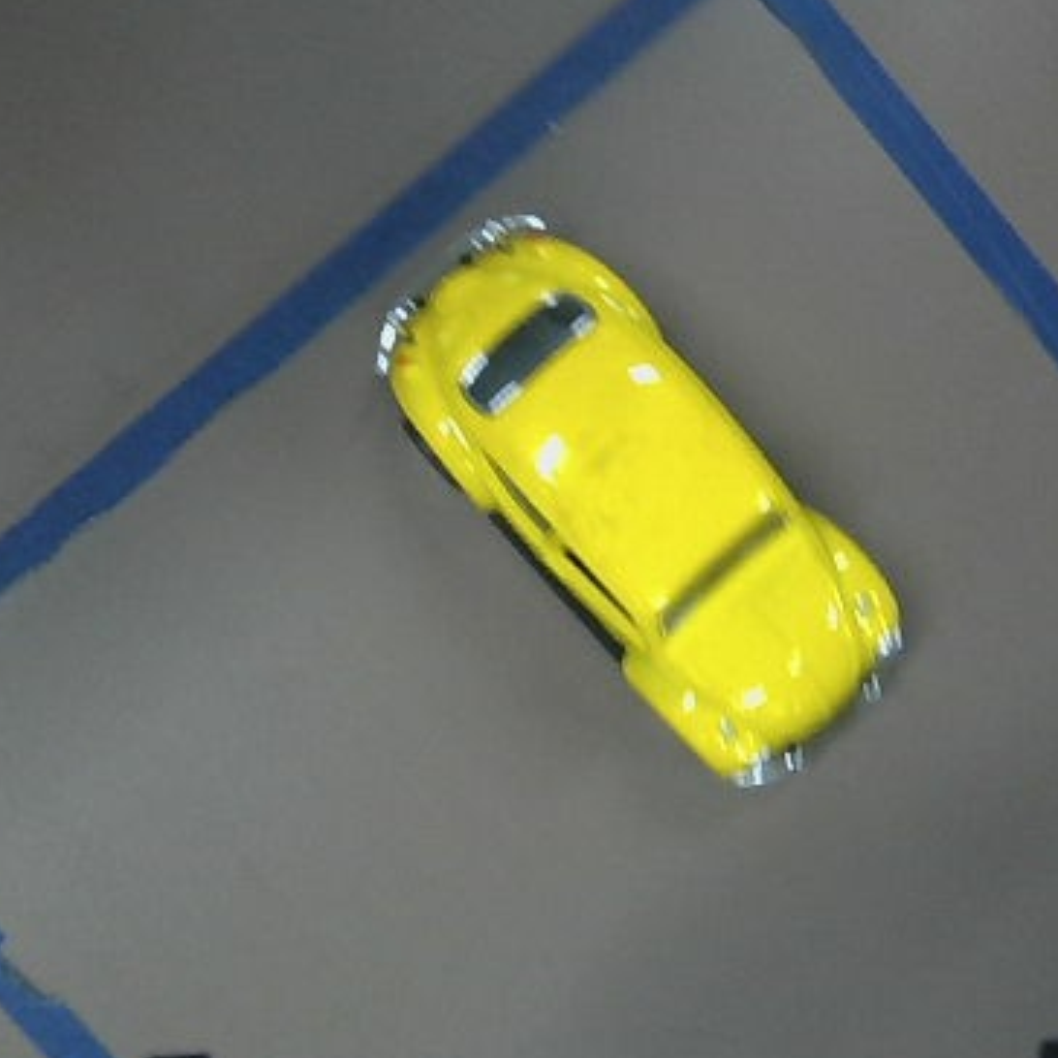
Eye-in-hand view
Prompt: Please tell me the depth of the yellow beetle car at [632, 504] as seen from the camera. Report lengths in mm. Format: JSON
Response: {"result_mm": 231}

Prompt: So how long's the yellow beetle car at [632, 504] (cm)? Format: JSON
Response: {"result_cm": 10.8}

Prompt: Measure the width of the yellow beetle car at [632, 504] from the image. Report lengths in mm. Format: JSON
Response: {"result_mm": 43}

